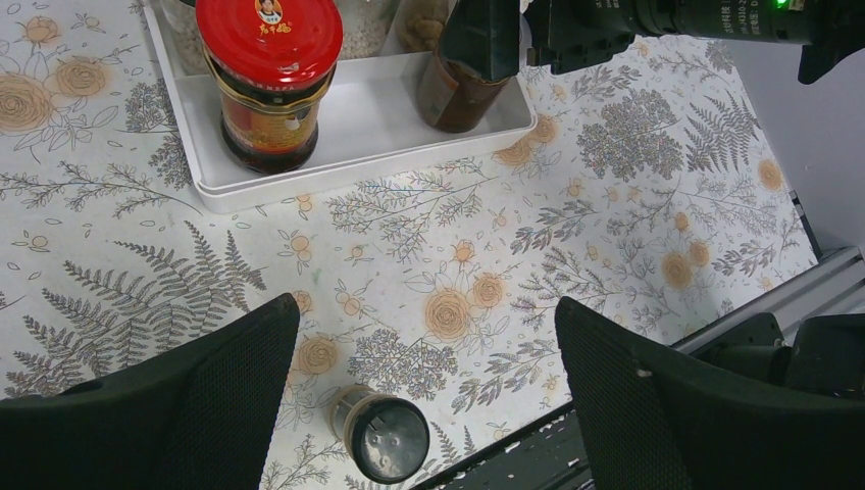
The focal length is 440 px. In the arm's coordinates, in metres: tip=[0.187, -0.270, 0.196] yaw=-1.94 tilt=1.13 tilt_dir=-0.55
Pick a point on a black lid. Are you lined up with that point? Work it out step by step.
Black lid: pixel (392, 431)
Going straight down, the gripper lands at: (339, 329)
Gap right in the picture: about 0.012 m
Gap up in the picture: about -0.055 m
Picture right, in the arm's axes = (cos(yaw), sin(yaw)) = (cos(-1.94), sin(-1.94)) = (-0.361, -0.933)
Picture up, in the arm's axes = (-sin(yaw), cos(yaw)) = (0.933, -0.361)
Move = gap right * picture right + gap up * picture up = 0.012 * (-0.361, -0.933) + (-0.055) * (0.933, -0.361) = (-0.056, 0.009) m
New position = tip + move = (0.187, -0.270) + (-0.056, 0.009) = (0.131, -0.261) m
Distance to move = sqrt((-0.056)^2 + 0.009^2) = 0.057 m
Lined up (within 0.02 m)? 0.057 >= 0.02, so no
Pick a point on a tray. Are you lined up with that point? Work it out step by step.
Tray: pixel (376, 140)
Going straight down, the gripper lands at: (339, 329)
Gap right in the picture: about 0.022 m
Gap up in the picture: about 0.152 m
Picture right, in the arm's axes = (cos(yaw), sin(yaw)) = (cos(-1.94), sin(-1.94)) = (-0.361, -0.933)
Picture up, in the arm's axes = (-sin(yaw), cos(yaw)) = (0.933, -0.361)
Move = gap right * picture right + gap up * picture up = 0.022 * (-0.361, -0.933) + 0.152 * (0.933, -0.361) = (0.134, -0.075) m
New position = tip + move = (0.187, -0.270) + (0.134, -0.075) = (0.321, -0.345) m
Distance to move = sqrt(0.134^2 + (-0.075)^2) = 0.154 m
Lined up (within 0.02 m)? 0.154 >= 0.02, so no
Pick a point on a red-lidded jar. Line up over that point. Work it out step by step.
Red-lidded jar: pixel (271, 40)
Going straight down, the gripper lands at: (339, 329)
Gap right in the picture: about -0.060 m
Gap up in the picture: about 0.124 m
Picture right, in the arm's axes = (cos(yaw), sin(yaw)) = (cos(-1.94), sin(-1.94)) = (-0.361, -0.933)
Picture up, in the arm's axes = (-sin(yaw), cos(yaw)) = (0.933, -0.361)
Move = gap right * picture right + gap up * picture up = -0.060 * (-0.361, -0.933) + 0.124 * (0.933, -0.361) = (0.137, 0.011) m
New position = tip + move = (0.187, -0.270) + (0.137, 0.011) = (0.324, -0.259) m
Distance to move = sqrt(0.137^2 + 0.011^2) = 0.137 m
Lined up to begin with (within 0.02 m)? 0.137 >= 0.02, so no
